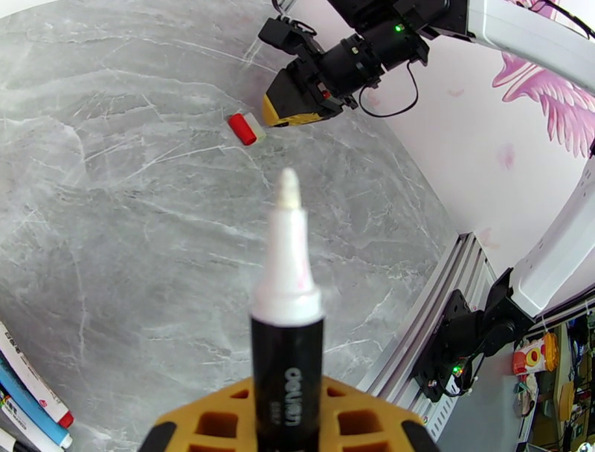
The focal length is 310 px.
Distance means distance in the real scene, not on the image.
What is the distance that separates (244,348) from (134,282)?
10.6 centimetres

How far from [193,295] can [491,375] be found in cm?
55.1

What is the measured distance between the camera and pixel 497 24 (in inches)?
7.03

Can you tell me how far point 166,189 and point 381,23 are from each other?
10.87 inches

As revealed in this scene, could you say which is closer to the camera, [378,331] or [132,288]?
[132,288]

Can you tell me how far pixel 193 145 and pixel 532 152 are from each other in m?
0.618

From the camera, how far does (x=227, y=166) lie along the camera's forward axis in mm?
318

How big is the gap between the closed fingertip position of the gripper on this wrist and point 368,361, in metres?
0.256

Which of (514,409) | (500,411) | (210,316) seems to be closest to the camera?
(210,316)

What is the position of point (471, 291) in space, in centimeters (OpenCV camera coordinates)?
(33.6, 10.6, 50.4)

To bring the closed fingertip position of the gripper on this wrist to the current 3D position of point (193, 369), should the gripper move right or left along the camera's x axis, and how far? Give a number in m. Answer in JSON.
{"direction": "left", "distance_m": 0.080}

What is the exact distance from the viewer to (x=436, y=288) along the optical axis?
0.443 meters

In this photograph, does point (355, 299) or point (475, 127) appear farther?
point (475, 127)

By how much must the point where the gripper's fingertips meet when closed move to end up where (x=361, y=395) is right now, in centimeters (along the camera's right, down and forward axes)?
(1.7, -0.5, -1.5)

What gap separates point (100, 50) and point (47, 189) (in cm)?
21.3

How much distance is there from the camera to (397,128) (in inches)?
24.70

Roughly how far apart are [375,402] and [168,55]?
17.03 inches

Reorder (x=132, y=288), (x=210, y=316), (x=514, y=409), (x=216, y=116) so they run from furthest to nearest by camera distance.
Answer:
(x=514, y=409), (x=216, y=116), (x=210, y=316), (x=132, y=288)

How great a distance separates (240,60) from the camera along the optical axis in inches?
16.26

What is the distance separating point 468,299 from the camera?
19.27 inches

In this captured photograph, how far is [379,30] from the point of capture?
0.256 m

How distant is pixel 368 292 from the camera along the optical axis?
355mm

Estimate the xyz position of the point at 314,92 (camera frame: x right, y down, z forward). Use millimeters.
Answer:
(24, -147, 298)

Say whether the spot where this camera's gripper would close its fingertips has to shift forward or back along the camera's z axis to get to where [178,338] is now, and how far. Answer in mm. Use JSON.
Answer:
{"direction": "forward", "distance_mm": 134}

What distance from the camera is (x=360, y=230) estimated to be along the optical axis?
39.2 cm

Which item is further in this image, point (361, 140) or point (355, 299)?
point (361, 140)

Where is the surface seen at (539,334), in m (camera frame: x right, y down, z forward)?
(0.560, 0.226, 0.493)
